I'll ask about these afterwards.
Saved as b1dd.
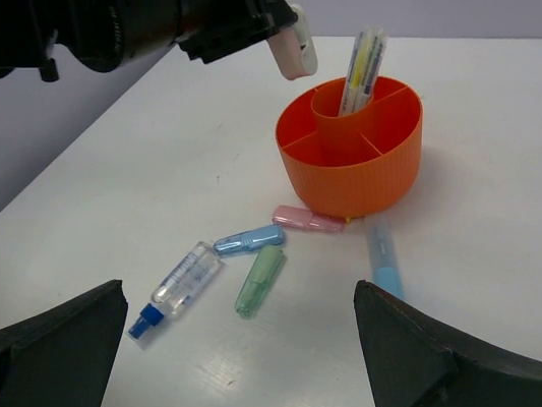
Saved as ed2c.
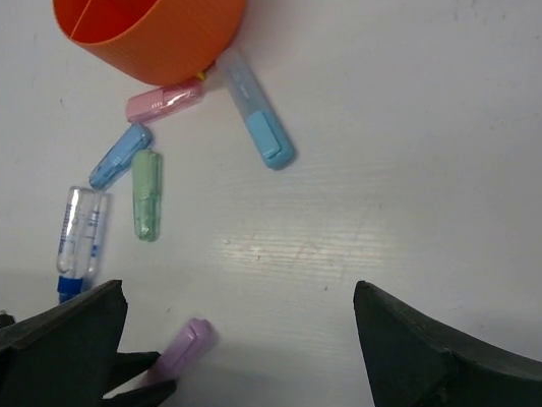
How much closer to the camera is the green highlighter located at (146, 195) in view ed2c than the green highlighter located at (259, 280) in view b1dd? 5.6 centimetres
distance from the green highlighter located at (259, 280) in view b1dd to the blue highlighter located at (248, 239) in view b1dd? 5.8 centimetres
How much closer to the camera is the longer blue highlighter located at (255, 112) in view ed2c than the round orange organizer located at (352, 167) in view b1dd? 4.8 centimetres
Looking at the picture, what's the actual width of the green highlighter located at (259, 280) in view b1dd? 2.7 centimetres
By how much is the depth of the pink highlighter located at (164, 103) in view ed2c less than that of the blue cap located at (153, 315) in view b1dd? 5.7 centimetres
